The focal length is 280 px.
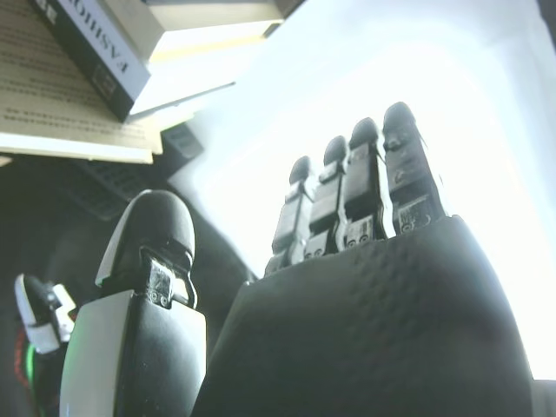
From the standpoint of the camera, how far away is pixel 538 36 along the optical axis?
0.988ft

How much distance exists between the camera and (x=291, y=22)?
39.6 cm

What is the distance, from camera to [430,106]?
383 millimetres

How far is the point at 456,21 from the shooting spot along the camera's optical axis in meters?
0.324

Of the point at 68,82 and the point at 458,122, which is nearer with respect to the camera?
the point at 68,82

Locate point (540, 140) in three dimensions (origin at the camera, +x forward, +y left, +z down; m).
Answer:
(0.352, -0.304, -0.101)

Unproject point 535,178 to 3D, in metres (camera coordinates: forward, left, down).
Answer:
(0.377, -0.318, -0.057)

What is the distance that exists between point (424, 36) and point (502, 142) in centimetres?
16.8

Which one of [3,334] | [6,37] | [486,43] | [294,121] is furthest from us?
[3,334]

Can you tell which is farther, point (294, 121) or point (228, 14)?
point (294, 121)

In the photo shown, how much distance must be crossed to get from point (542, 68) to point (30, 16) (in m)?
0.493

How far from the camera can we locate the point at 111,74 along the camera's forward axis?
0.697 feet

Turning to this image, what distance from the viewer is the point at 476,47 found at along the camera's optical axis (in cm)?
32.9

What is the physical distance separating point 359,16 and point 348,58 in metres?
0.049

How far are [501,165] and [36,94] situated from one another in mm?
498

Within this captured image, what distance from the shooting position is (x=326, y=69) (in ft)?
1.345

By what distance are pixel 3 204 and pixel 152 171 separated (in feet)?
1.478

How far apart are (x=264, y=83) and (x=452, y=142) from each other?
0.297 meters

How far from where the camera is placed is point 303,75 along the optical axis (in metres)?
0.428

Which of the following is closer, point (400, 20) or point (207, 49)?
point (207, 49)

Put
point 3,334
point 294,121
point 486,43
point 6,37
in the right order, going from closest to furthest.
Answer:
point 6,37 < point 486,43 < point 294,121 < point 3,334

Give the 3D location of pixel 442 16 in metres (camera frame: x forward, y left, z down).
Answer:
(0.327, -0.168, -0.237)

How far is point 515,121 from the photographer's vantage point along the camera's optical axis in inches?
13.89
